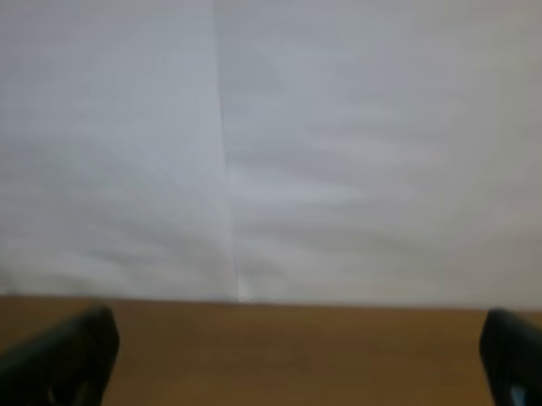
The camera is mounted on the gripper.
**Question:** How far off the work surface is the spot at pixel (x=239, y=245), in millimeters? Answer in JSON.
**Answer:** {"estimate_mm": 132}

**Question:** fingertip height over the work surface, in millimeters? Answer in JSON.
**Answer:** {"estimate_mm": 376}

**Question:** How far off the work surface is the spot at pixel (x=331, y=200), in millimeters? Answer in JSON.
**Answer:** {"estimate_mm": 222}

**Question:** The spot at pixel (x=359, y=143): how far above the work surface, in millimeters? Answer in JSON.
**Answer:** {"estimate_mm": 317}

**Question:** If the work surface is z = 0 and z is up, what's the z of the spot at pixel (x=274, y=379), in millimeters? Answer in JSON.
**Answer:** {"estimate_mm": 0}

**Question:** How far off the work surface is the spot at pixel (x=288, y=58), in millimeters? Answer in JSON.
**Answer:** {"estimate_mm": 445}

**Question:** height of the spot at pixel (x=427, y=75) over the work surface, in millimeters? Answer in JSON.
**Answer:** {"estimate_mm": 414}

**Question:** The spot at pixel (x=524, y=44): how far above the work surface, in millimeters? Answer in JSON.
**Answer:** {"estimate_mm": 451}

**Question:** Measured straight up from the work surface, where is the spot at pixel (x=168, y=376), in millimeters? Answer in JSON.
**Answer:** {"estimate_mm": 0}

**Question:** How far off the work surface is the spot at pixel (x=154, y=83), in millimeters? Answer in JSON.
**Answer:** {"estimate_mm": 418}

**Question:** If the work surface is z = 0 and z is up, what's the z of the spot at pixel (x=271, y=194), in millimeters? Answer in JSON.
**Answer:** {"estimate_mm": 232}

